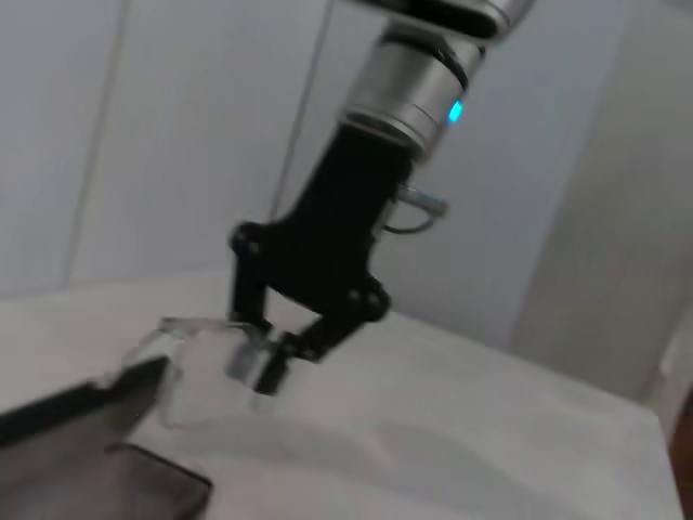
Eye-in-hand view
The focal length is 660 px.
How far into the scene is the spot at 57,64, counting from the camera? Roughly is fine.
~21 inches
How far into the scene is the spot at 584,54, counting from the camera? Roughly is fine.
~33 inches
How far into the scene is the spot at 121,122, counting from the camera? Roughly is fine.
~25 inches
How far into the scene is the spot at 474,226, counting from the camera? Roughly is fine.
~36 inches
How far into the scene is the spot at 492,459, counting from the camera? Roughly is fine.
~22 inches
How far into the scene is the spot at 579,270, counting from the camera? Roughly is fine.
~49 inches
